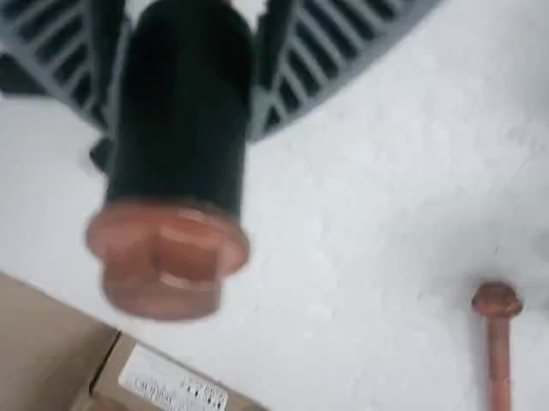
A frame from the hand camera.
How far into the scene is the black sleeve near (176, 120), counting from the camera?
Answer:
4 in
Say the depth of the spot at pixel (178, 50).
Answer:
4 in
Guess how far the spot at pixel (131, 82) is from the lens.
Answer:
4 in
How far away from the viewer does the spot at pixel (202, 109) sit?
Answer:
4 in
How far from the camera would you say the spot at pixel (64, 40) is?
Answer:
4 in
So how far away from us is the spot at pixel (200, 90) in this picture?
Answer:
4 in
